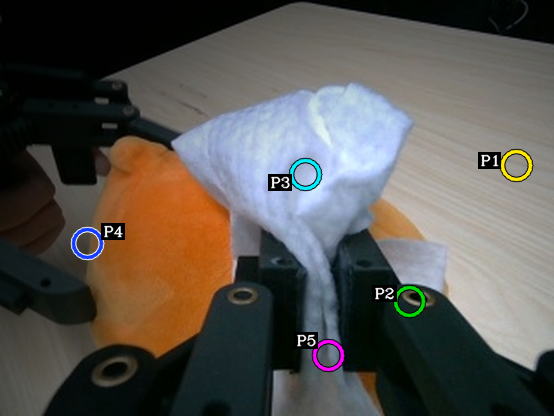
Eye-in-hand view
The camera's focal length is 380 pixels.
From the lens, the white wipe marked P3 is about 3 in away.
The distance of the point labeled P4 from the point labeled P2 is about 10 in.
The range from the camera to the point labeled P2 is 3 in.
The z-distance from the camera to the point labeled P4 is 11 in.
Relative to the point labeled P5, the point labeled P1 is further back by 8 in.
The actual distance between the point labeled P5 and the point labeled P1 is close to 10 in.
